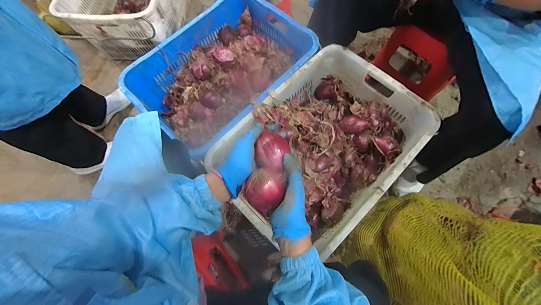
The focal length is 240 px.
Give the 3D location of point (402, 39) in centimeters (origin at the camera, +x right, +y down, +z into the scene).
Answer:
(49.7, -42.5, 89.0)

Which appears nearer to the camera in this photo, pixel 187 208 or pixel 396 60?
pixel 187 208

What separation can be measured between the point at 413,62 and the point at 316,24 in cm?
54.2

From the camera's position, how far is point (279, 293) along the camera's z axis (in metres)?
0.37

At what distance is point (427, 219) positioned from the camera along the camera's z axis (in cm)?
62.8

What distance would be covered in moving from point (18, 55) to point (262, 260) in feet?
2.89

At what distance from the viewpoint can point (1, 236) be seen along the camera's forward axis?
21.1cm

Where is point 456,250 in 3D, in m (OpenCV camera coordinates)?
(0.410, 0.217, 0.522)

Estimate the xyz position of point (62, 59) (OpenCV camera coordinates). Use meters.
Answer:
(-0.561, -0.251, 0.638)

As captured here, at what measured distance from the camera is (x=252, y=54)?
0.89 m

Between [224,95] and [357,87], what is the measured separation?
48.6 centimetres

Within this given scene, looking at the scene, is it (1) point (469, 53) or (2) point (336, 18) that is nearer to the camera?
(1) point (469, 53)

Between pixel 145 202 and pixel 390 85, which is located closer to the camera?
pixel 145 202

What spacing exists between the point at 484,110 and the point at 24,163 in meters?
1.69

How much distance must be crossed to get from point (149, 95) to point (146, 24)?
0.29 metres

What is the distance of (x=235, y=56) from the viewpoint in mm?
847

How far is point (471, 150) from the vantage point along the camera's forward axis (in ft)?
2.12

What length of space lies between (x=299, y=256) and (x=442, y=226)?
16.65 inches

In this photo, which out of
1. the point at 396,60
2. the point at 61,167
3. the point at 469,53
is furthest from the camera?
the point at 396,60

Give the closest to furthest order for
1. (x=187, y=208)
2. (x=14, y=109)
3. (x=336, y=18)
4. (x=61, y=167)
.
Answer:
(x=187, y=208)
(x=14, y=109)
(x=336, y=18)
(x=61, y=167)

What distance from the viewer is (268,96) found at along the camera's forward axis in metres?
0.73

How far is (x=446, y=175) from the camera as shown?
93.6 cm

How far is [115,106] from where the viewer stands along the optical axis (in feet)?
3.51
